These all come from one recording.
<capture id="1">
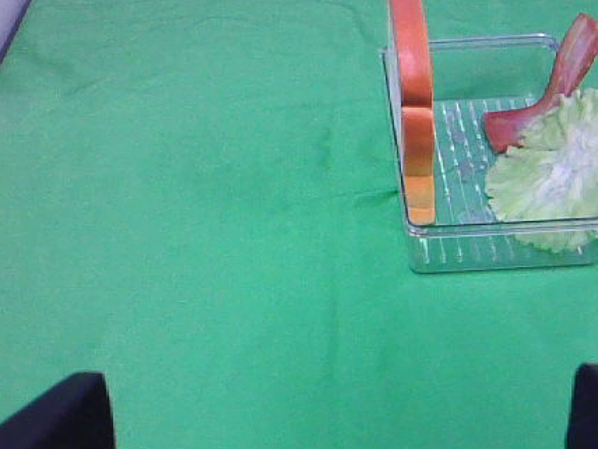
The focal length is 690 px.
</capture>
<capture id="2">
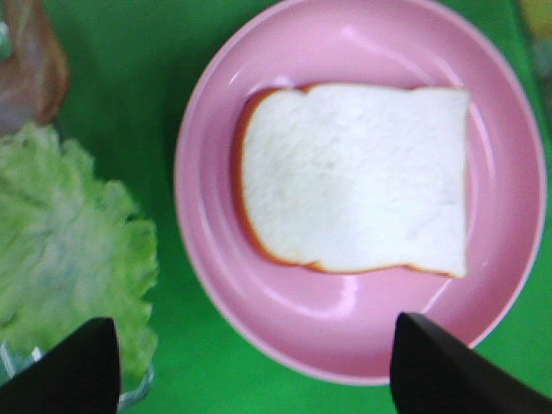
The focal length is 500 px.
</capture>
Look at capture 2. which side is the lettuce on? left
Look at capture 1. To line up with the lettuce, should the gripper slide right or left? right
